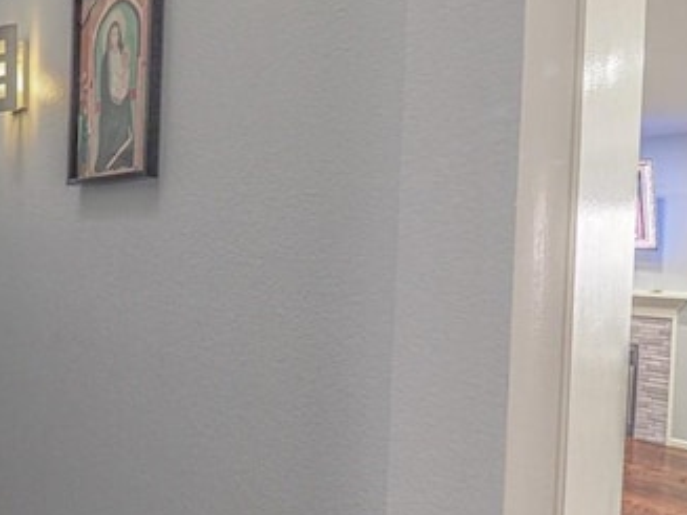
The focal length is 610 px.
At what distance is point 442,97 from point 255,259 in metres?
0.51

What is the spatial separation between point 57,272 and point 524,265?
1499 mm

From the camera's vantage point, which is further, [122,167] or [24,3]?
[24,3]

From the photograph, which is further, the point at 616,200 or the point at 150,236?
the point at 150,236

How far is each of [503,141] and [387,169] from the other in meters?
0.26

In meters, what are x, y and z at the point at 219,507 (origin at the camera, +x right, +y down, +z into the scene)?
(-0.24, 0.49, 1.16)

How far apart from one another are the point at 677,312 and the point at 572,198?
195 inches

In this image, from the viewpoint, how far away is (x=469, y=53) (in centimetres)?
68

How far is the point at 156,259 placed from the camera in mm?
1345

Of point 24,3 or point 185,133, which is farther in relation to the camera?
point 24,3

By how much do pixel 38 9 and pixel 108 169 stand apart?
82cm

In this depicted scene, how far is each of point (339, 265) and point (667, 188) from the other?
492cm

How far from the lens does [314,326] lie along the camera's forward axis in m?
0.98

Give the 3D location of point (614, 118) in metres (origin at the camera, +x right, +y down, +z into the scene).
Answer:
(0.34, -0.17, 0.79)

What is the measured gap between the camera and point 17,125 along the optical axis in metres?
2.00

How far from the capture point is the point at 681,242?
499 centimetres

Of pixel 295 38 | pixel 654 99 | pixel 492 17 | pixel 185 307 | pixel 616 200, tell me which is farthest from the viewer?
pixel 654 99

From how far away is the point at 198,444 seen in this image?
3.98ft

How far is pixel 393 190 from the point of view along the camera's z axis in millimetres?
869

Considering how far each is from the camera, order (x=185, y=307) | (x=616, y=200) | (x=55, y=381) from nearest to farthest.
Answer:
(x=616, y=200)
(x=185, y=307)
(x=55, y=381)

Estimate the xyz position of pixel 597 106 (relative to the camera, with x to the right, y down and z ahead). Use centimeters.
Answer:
(29, -17, 73)

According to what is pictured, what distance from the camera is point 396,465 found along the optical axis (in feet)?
2.42

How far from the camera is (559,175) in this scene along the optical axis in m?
0.67
